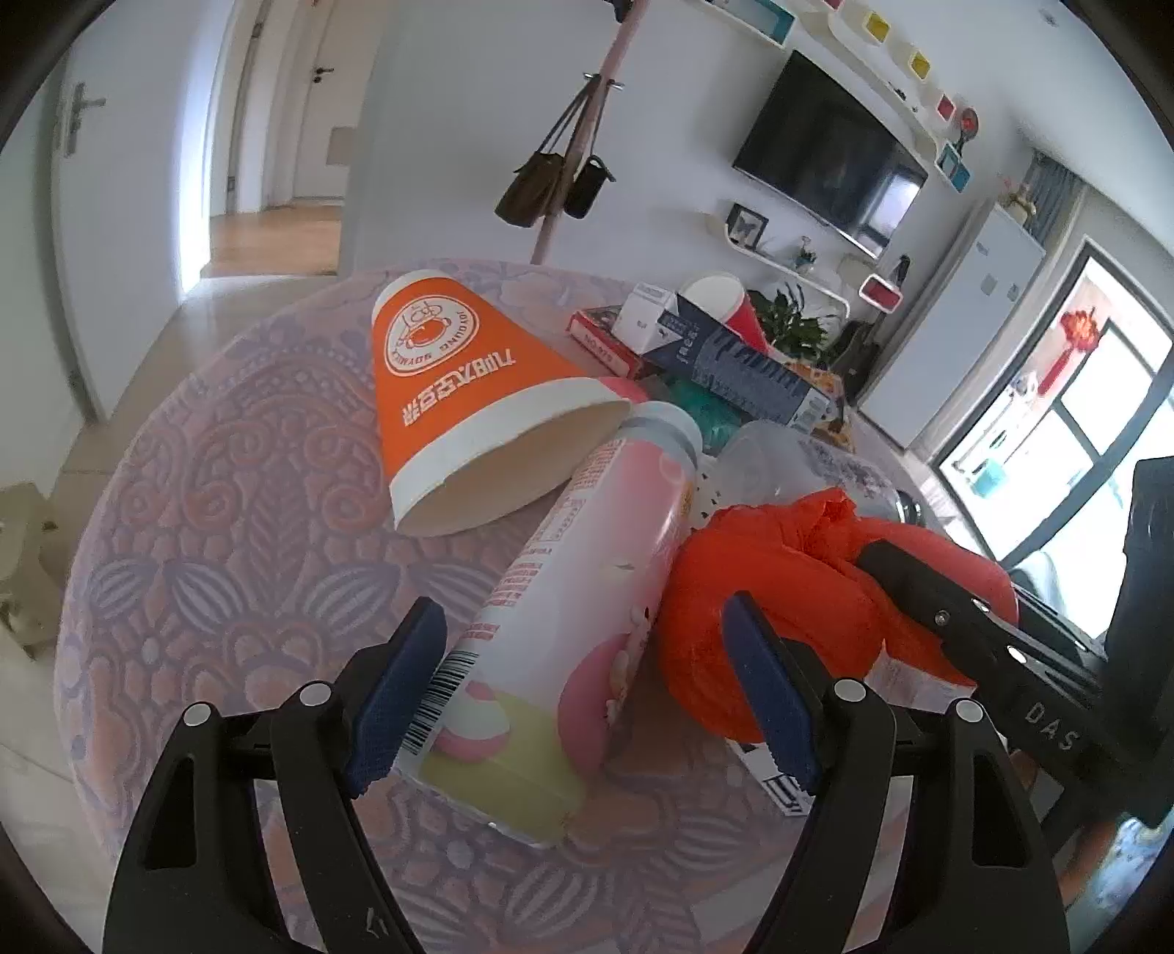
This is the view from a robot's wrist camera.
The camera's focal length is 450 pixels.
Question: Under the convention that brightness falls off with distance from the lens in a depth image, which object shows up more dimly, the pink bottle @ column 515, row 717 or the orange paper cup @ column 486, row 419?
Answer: the orange paper cup

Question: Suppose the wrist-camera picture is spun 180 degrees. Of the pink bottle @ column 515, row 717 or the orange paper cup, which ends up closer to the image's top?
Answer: the pink bottle

